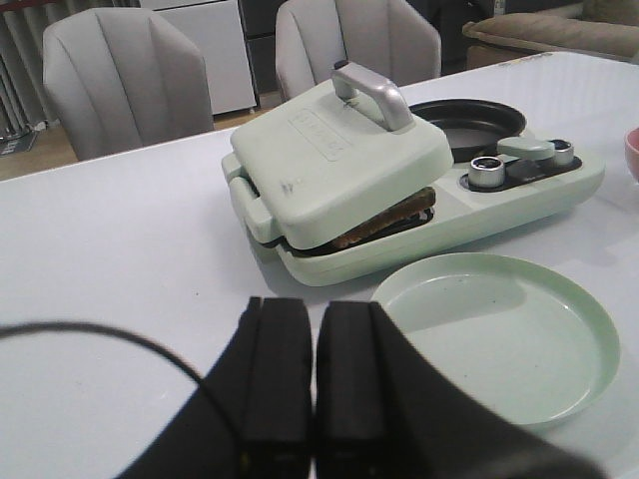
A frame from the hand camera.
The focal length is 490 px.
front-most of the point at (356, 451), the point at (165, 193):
the point at (356, 451)
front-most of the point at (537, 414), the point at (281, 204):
the point at (537, 414)
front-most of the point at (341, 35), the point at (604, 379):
the point at (604, 379)
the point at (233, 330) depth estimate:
43.5 cm
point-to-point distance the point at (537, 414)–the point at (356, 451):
30.0 cm
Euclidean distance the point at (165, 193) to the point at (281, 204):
33.7 cm
